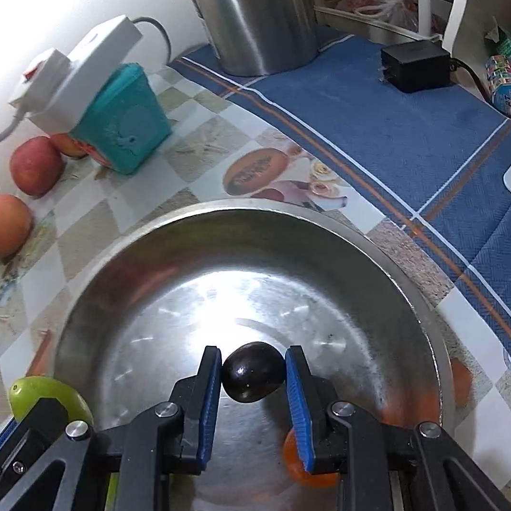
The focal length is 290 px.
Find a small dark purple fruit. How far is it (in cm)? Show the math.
Position in the image: (252, 371)
Edges: (237, 348), (268, 395)
Apparent size = √((268 − 237)² + (395 − 348)²) = 56 px
Actual size ≈ 2.4 cm
Depth = focal length × actual size ÷ apparent size = 290 × 2.4 ÷ 56 = 12.4 cm
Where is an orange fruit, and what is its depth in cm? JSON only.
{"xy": [310, 480], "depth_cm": 10.8}
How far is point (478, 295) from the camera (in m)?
0.137
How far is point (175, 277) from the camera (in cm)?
18.7
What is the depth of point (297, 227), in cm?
15.3
